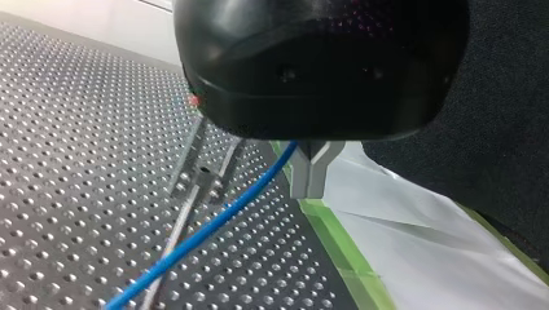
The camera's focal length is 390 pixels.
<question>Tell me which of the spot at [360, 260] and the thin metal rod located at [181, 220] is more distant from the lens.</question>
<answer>spot at [360, 260]</answer>
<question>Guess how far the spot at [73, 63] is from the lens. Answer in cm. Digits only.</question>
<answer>60.3</answer>
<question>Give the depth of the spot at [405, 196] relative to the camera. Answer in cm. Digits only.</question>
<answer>72.9</answer>
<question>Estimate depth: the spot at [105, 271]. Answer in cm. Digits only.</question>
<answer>28.6</answer>
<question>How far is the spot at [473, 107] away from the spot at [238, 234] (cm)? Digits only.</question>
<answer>60.6</answer>
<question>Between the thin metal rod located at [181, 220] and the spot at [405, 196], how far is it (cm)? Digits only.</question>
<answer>57.6</answer>
